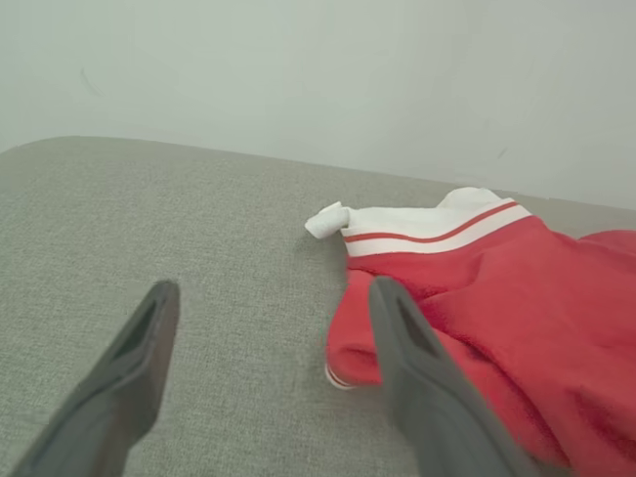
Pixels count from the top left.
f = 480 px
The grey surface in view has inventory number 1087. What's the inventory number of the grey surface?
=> 1087
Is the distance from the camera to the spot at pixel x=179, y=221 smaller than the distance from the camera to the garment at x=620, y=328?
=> no
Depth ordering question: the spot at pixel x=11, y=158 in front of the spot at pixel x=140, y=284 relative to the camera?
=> no
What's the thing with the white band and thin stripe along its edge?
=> It looks like a crumpled piece of red clothing.
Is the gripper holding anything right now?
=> No, the two fingers are open with nothing between them.
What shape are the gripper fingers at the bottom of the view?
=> Long and tapered, with rounded tips
